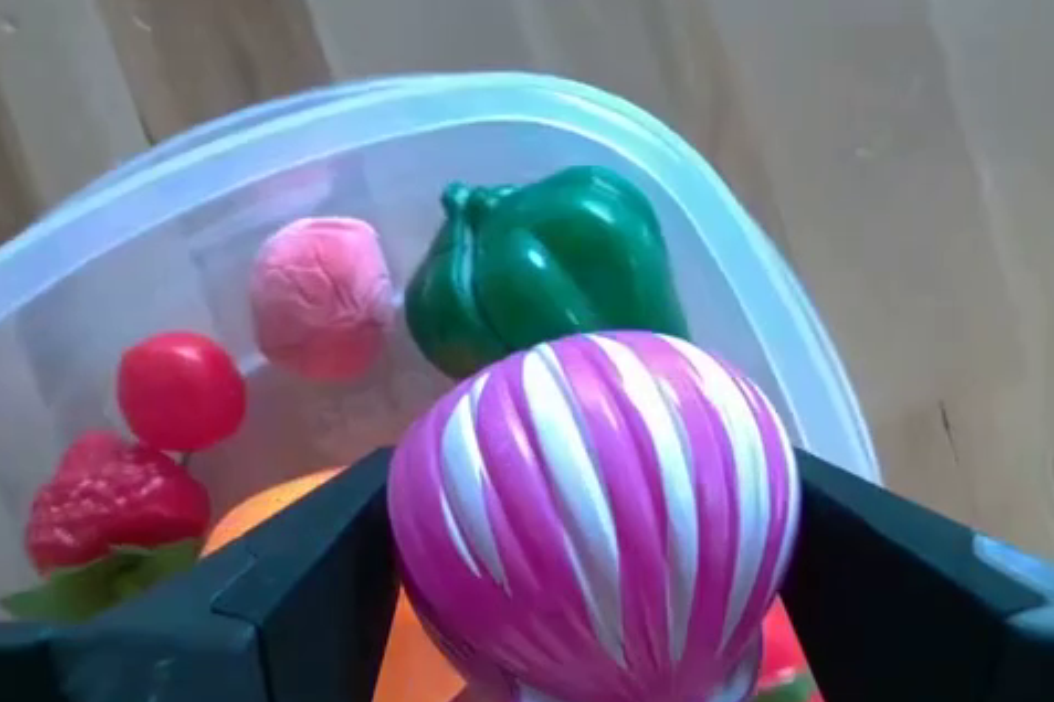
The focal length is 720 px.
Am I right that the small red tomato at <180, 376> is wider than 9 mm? Yep
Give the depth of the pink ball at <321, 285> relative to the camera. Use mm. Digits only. 137
